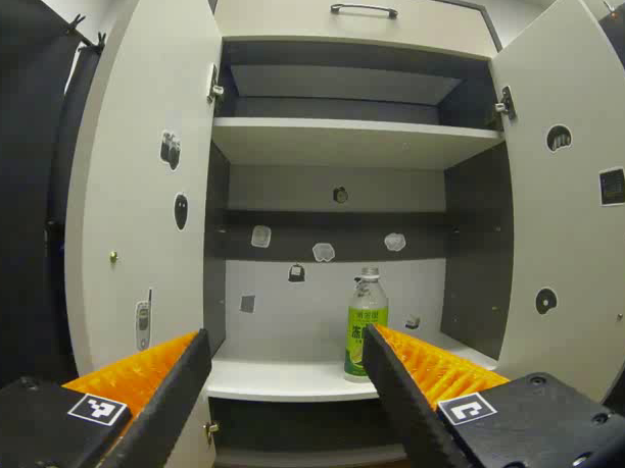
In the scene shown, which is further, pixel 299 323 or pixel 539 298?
pixel 299 323

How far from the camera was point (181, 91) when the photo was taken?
277mm

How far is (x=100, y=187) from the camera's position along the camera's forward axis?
0.16 metres

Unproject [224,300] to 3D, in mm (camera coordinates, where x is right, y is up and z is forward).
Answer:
(-182, -163, 657)

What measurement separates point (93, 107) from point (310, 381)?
1.654 feet

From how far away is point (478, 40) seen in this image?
0.45 meters

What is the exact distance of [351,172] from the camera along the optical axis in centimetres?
69.3

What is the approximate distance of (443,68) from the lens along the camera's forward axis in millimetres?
505

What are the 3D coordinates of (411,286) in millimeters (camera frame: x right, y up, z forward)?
(221, -137, 705)

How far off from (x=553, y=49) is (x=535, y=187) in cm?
22.8

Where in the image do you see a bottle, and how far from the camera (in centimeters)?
(363, 316), 45.6 centimeters

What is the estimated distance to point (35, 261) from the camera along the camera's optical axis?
67.9cm

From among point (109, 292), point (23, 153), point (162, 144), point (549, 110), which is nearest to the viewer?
point (109, 292)

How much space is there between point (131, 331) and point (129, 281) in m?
0.04

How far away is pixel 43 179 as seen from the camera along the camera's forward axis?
70.2cm

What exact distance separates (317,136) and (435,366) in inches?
17.58

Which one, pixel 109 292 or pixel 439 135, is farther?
pixel 439 135

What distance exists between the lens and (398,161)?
644 mm

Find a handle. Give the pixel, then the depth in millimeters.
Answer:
(363, 9), 426 millimeters
